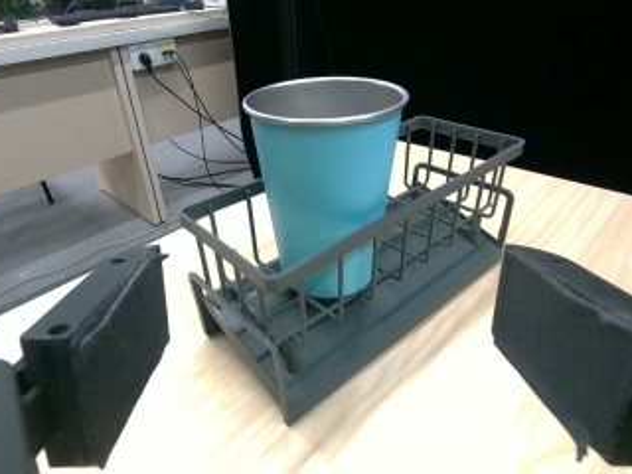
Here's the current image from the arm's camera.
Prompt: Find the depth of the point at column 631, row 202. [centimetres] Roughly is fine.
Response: 44

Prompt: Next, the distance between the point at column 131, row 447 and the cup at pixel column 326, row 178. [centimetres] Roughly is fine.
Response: 18

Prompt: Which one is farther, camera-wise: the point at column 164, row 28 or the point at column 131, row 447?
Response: point at column 164, row 28

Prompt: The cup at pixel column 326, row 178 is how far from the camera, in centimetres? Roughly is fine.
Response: 21

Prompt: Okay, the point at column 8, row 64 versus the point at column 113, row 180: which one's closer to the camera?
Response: point at column 8, row 64

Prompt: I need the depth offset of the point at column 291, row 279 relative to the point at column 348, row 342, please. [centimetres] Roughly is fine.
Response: -8

